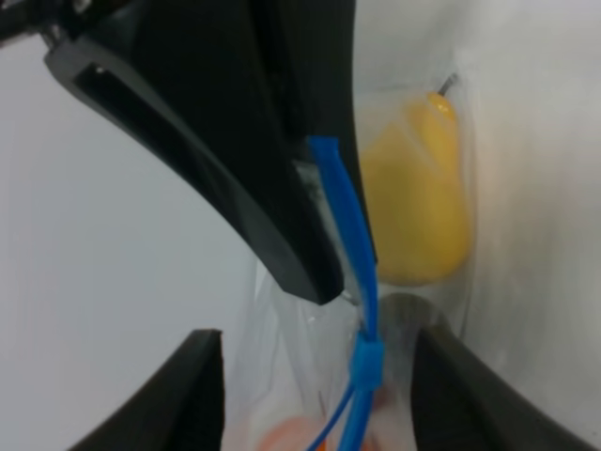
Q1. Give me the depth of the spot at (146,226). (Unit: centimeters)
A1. Roughly 38.5 cm.

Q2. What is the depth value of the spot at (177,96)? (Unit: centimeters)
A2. Looks like 9.3 cm.

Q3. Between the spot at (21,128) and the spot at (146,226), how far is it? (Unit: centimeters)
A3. My estimate is 13.4 cm.

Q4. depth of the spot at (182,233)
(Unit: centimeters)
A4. I'd estimate 37.3 cm.

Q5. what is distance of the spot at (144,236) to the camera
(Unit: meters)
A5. Around 0.385 m.

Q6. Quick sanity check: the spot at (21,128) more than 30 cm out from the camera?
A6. Yes

